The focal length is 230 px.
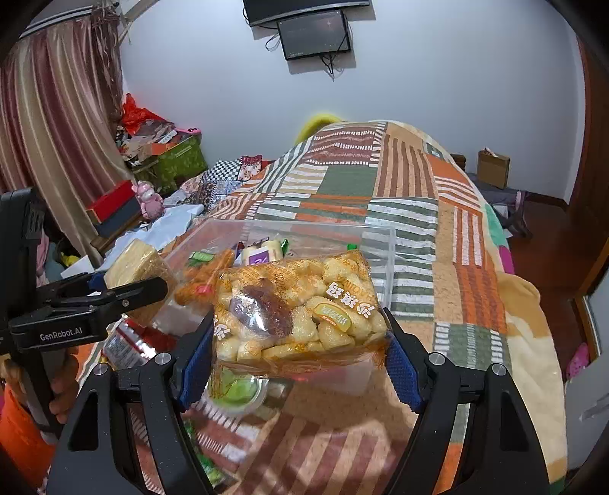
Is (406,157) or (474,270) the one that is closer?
(474,270)

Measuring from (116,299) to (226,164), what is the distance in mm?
1043

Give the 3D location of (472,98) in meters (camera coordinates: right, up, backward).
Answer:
(1.070, 0.947, -0.899)

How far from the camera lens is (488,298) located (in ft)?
0.686

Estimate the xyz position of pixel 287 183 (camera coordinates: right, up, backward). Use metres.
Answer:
(-0.022, 0.149, -0.491)

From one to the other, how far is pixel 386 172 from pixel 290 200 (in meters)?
0.207

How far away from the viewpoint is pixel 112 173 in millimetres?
1292

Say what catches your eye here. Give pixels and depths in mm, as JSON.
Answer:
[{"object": "green jelly cup", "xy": [236, 392], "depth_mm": 155}, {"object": "cake block", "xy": [133, 267], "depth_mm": 147}, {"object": "pink toy", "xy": [147, 198], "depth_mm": 935}]

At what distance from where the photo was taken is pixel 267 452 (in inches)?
5.31

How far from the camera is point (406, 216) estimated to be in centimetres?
35.0

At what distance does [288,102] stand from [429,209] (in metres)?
1.350

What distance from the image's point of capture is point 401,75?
3.246 feet

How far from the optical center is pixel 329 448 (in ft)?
0.438

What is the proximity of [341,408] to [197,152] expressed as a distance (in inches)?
74.75

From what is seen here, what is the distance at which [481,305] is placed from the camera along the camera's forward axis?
202 millimetres

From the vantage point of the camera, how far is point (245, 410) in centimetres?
14.6

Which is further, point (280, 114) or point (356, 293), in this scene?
point (280, 114)

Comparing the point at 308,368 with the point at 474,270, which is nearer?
the point at 308,368
